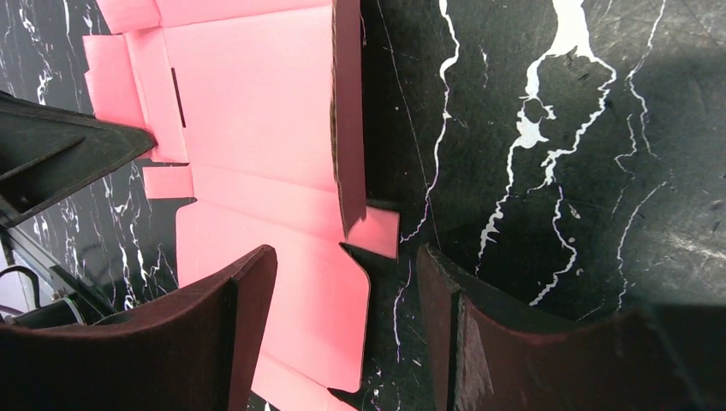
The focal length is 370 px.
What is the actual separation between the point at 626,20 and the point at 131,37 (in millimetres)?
236

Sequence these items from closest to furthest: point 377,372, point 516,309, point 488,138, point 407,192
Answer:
1. point 516,309
2. point 488,138
3. point 407,192
4. point 377,372

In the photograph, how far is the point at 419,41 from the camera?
0.434 ft

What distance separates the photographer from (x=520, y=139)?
4.77 inches

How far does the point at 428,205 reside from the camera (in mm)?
147

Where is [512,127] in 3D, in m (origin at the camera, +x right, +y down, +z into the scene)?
(0.049, -0.027, 0.122)

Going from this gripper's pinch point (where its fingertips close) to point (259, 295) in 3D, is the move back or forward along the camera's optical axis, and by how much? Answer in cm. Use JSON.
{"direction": "back", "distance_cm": 2.3}

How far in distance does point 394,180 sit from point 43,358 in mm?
123

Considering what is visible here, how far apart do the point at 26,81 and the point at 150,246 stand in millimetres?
245

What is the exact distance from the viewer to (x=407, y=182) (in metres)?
0.149

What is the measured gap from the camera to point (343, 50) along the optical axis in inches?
5.17

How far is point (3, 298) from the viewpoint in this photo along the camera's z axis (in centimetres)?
56.7

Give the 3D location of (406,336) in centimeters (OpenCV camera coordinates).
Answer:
(1.9, 5.8, 16.9)

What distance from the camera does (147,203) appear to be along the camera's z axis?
0.285 m

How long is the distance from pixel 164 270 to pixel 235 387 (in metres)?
0.231

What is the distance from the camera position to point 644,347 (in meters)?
0.036

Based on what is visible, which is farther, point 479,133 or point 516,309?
point 479,133

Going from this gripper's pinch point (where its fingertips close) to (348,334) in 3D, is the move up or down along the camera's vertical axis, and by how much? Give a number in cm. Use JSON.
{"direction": "down", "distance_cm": 4.5}

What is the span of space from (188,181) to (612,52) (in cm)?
22.2

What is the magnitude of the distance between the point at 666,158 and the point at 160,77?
0.241 metres

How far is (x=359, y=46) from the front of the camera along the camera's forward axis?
13.9 cm

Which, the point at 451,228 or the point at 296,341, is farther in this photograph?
the point at 296,341

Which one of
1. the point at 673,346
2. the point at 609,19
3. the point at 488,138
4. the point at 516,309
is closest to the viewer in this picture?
the point at 673,346

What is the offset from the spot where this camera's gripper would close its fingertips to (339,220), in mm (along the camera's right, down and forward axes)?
(-3, -12, 23)

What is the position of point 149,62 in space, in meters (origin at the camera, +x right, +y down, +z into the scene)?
(-0.125, -0.085, 0.215)

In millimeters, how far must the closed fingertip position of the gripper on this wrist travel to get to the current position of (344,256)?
26
